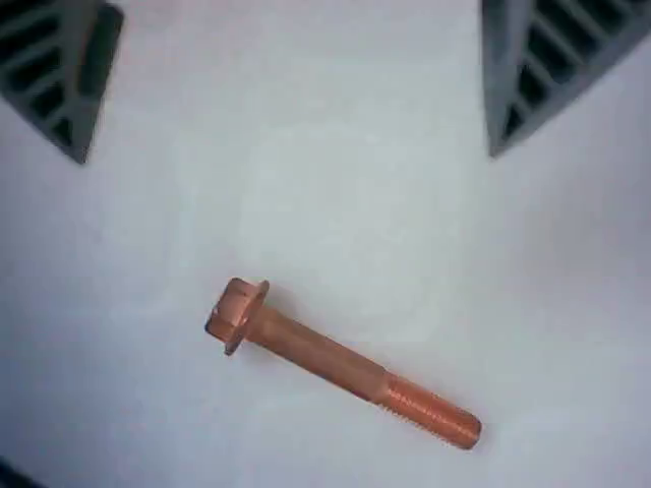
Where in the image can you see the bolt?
[336,361]

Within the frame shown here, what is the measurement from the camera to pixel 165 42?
26.1cm

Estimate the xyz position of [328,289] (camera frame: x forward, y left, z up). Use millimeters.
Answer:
(246, -7, -27)

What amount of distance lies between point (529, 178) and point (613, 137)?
51 mm

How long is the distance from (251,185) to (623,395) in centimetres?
22.3

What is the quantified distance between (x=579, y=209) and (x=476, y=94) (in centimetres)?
8.3

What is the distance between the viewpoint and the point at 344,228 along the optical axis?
249mm

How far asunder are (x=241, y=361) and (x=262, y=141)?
11.9 centimetres

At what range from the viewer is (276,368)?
24.3 cm

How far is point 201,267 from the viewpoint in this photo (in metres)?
0.248

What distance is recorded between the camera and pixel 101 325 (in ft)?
0.810

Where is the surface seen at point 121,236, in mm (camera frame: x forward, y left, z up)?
(251, 104, 1)

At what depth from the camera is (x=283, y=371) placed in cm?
24.3

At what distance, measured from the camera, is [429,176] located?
25.1cm

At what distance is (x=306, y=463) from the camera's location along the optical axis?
0.238 metres
